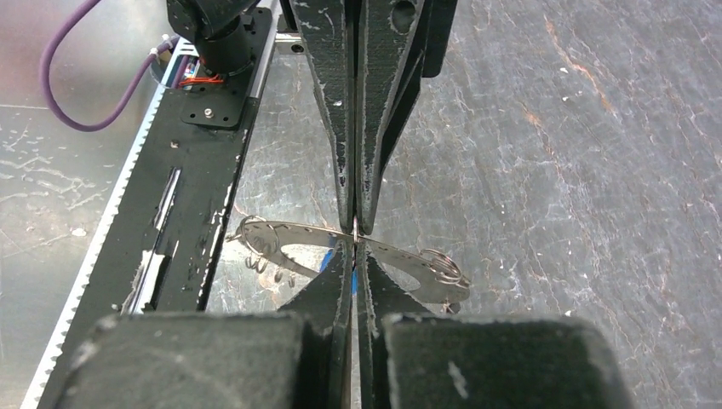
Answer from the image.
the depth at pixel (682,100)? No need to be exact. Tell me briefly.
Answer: The camera is 0.46 meters from pixel (682,100).
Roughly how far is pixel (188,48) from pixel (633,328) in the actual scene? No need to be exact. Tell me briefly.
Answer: approx 0.60 meters
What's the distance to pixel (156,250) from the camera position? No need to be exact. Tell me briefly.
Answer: It's about 0.37 meters away.
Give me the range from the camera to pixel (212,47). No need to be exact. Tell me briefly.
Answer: Pixel (212,47) sits about 0.41 meters away.
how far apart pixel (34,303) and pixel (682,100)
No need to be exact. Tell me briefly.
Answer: I get 0.76 meters.
